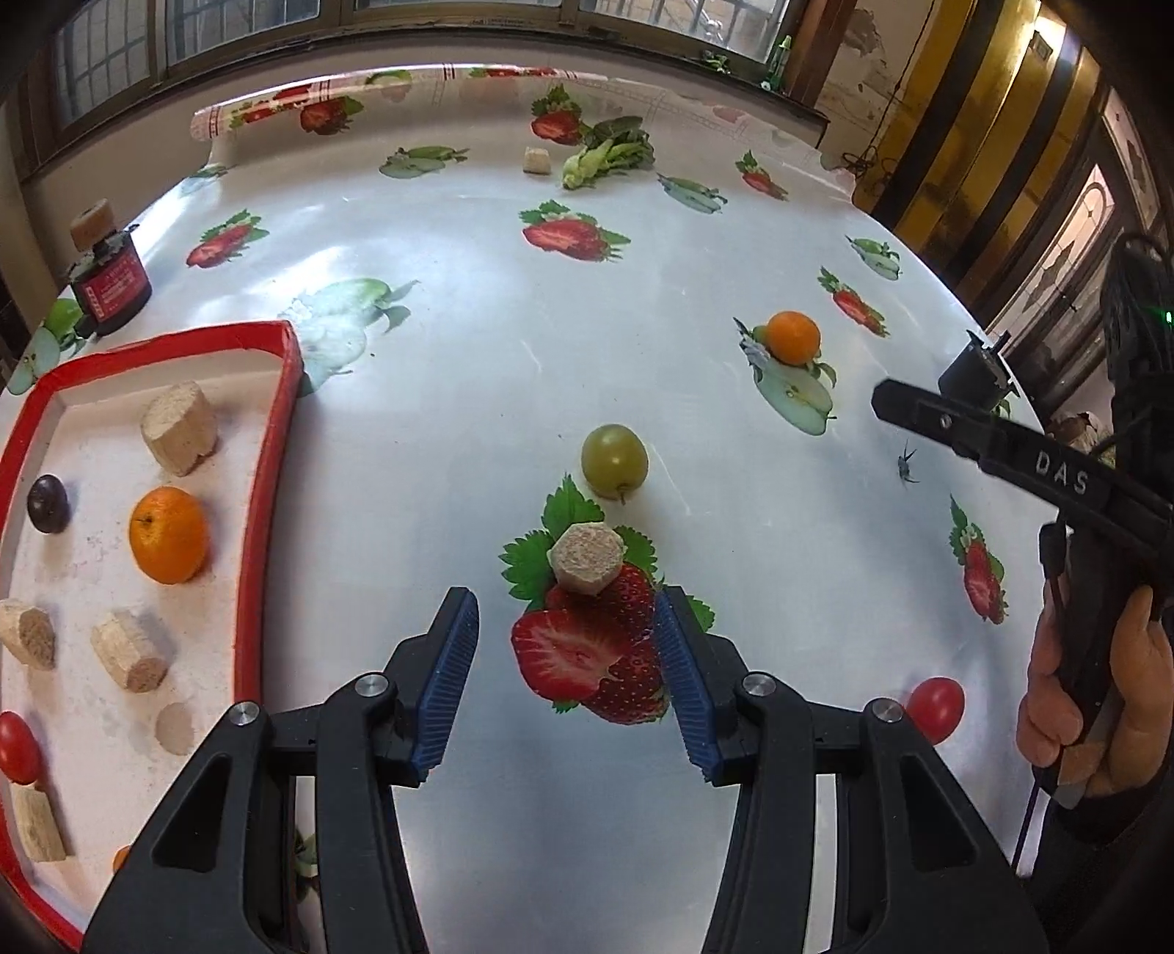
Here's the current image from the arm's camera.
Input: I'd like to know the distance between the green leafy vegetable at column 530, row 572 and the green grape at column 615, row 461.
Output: The real-world distance between the green leafy vegetable at column 530, row 572 and the green grape at column 615, row 461 is approximately 51 mm.
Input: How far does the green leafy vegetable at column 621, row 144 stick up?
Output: As it sits, the green leafy vegetable at column 621, row 144 is 45 mm tall.
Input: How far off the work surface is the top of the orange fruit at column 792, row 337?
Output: The top of the orange fruit at column 792, row 337 is 27 mm above the work surface.
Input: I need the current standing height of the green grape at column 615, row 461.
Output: In this pose, the height of the green grape at column 615, row 461 is 22 mm.
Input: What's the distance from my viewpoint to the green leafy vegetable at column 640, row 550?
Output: Measured from the camera, the green leafy vegetable at column 640, row 550 is 172 mm away.
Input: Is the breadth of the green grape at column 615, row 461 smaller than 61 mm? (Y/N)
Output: Y
